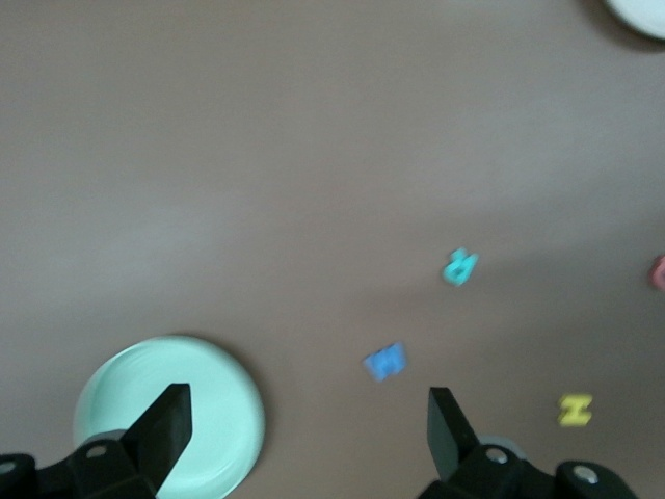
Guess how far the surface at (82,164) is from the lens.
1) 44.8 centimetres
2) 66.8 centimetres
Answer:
1) 44.8 centimetres
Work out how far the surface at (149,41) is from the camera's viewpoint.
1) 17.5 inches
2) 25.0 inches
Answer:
1) 17.5 inches
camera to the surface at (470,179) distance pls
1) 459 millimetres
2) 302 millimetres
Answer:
1) 459 millimetres
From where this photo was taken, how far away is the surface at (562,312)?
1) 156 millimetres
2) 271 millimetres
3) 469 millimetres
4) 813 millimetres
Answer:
3) 469 millimetres
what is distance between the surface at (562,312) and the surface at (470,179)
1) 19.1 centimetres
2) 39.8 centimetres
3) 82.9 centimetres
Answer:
1) 19.1 centimetres
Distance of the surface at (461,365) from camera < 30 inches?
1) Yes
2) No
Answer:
1) Yes
